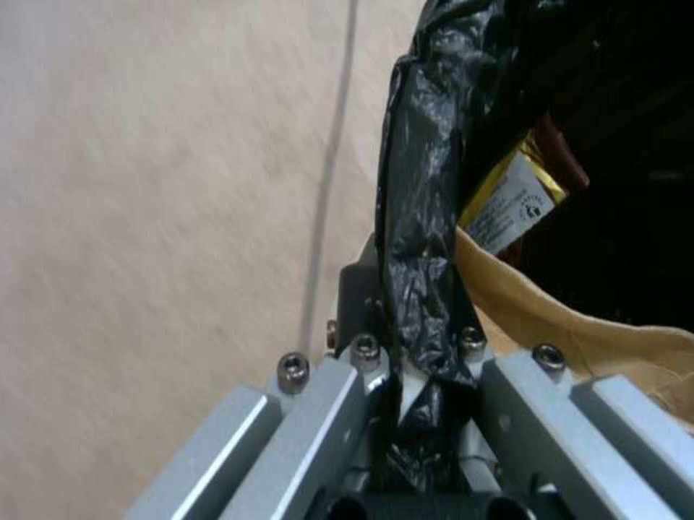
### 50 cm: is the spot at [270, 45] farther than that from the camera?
Yes

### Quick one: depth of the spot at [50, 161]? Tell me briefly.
54.7 cm from the camera.

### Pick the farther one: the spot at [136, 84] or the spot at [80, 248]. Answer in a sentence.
The spot at [136, 84] lies farther out.

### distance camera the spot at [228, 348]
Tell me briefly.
Looks like 44.8 cm.

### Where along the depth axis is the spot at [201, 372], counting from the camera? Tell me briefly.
Roughly 43.5 cm from the viewpoint.

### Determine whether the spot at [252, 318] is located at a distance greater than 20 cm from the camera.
Yes

